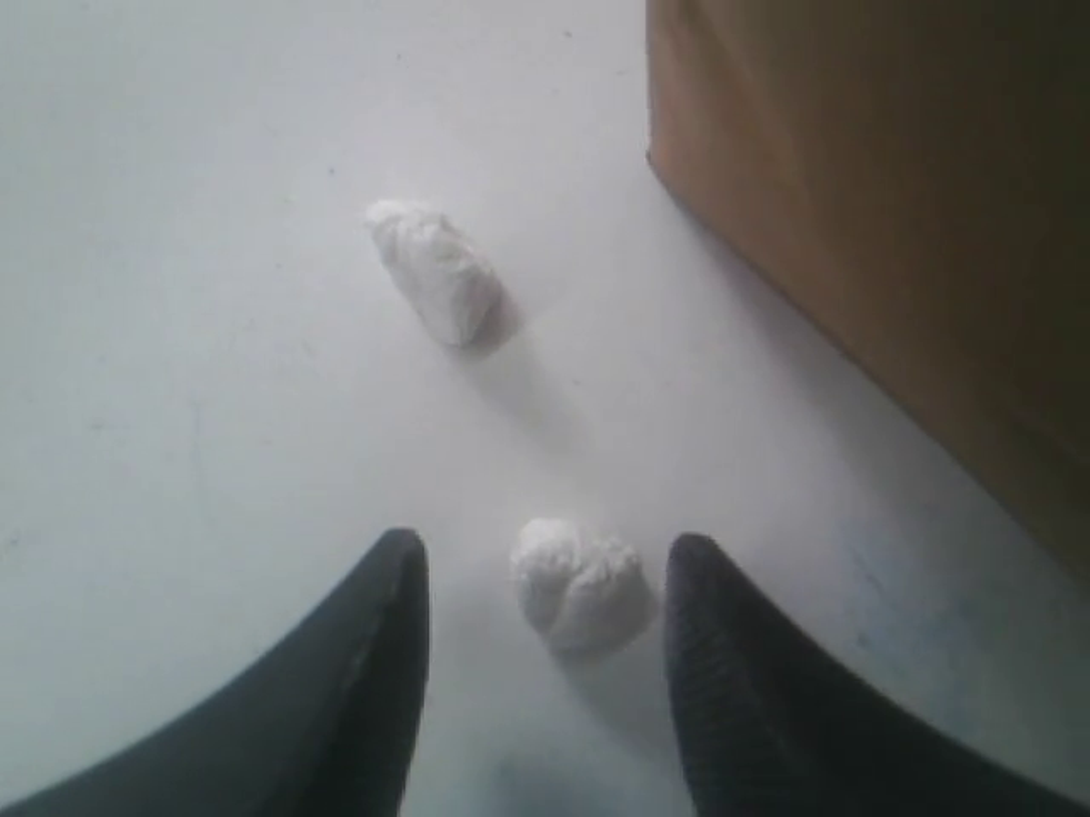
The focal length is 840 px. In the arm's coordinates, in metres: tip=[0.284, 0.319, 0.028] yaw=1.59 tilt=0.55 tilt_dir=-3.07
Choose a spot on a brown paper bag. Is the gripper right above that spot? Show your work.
Brown paper bag: at (888, 152)
Spot straight below the gripper: (539, 591)
Error right in the image ≈ 0.030 m
Error up in the image ≈ 0.040 m
Image right, in the arm's axes = (cos(yaw), sin(yaw)) = (cos(1.59), sin(1.59)) = (-0.019, 1.000)
Image up, in the arm's axes = (-sin(yaw), cos(yaw)) = (-1.000, -0.019)
Move = error right × image right + error up × image up = 0.030 × (-0.019, 1.000) + 0.040 × (-1.000, -0.019) = (-0.041, 0.029) m
New position = tip + move = (0.284, 0.319) + (-0.041, 0.029) = (0.243, 0.348) m
Length of the move = √((-0.041)² + 0.029²) = 0.050 m
Lined up (within 0.02 m)? 0.050 ≥ 0.02, so no
